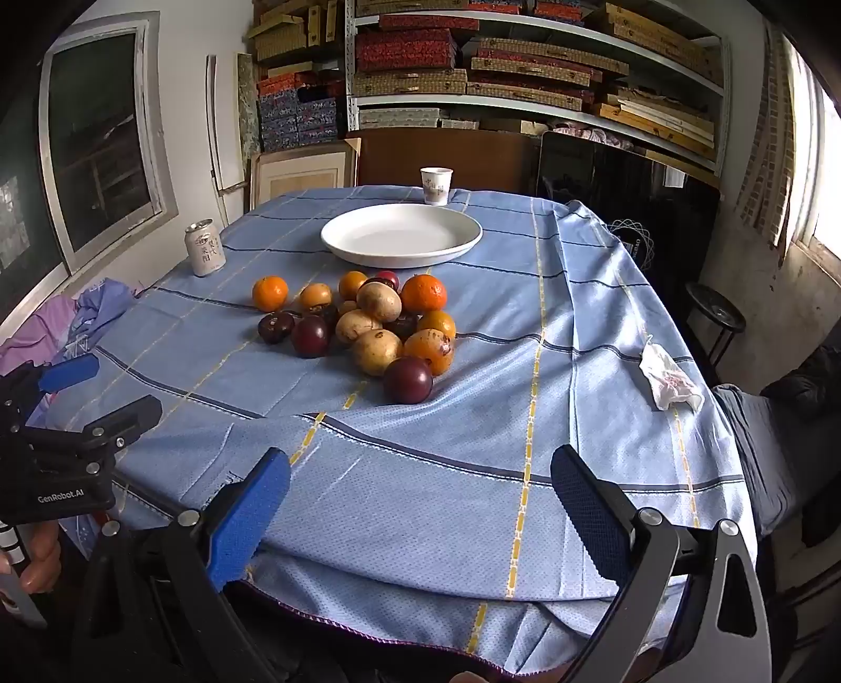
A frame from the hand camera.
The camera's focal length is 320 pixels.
With x increasing rightward in the image, would sorting the list [the paper cup, the white tissue] by descending x leave it unchanged?
no
In a nearest-first ordering of the red fruit located at column 407, row 380 and the paper cup by distance from the camera, would placing the paper cup second be wrong or correct?
correct
If this image were shown on a transparent display and viewed from its back, is the paper cup to the left or right of the white tissue?
right
If the only one of the paper cup and the red fruit located at column 407, row 380 left unmoved is the one nearest the lens, is the red fruit located at column 407, row 380 left unmoved?
yes
